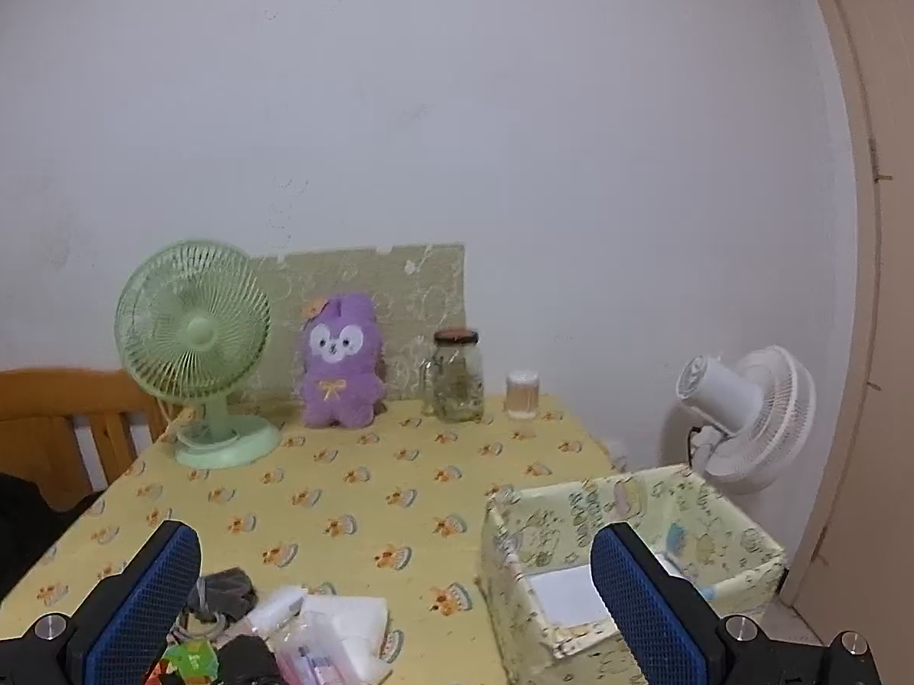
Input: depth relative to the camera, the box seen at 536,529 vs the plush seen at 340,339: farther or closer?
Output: closer
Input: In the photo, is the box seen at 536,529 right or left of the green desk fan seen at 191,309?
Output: right
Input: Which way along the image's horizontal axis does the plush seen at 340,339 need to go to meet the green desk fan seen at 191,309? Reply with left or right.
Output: left
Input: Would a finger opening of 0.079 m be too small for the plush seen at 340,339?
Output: yes
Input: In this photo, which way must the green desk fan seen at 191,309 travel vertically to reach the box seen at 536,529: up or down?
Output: down
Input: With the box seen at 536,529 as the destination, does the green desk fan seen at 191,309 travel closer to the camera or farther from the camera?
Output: closer
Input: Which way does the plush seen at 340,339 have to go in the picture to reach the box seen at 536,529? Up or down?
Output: down
